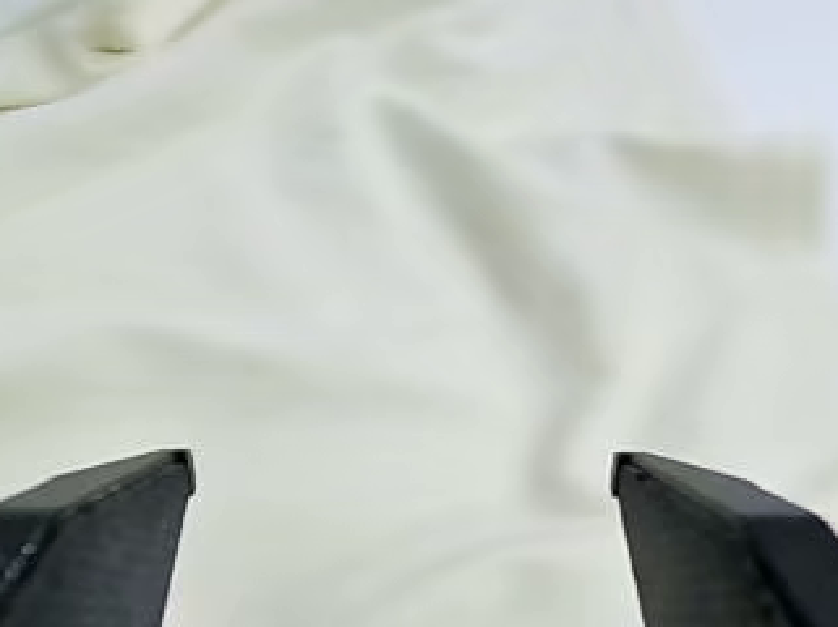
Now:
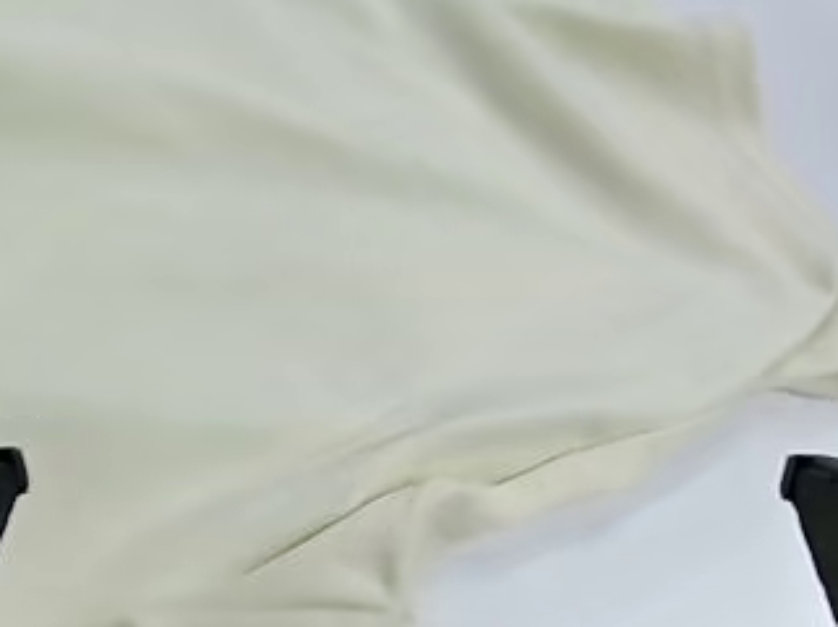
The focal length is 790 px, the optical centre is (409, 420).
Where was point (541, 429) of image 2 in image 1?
out of view
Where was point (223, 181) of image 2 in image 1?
[531, 435]
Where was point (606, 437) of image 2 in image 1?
out of view
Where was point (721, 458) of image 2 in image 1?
out of view
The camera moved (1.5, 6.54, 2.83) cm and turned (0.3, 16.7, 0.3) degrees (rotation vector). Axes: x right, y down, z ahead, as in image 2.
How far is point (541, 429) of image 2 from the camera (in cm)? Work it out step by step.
Same point in image 1: out of view, so can't triangulate
Estimated depth ≈ 19.9 cm
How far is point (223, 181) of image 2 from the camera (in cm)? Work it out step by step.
Same point in image 1: (531, 435)
Lens distortion: small
Without the rotation = (531, 435) rotated by (-0.3, -16.7, -0.3) degrees = (299, 439)
Disparity in y = 439 − 181 = 258 px
Pixels from centre = 439 − 420 = 19 px
Depth = (focal length × move down − pixels from centre × move ahead) / disparity = (790 × 6.54 − 19 × 2.83) / 258 = (5166.6 − 53.77) / 258 = 5112.83 / 258 = 19.8 cm
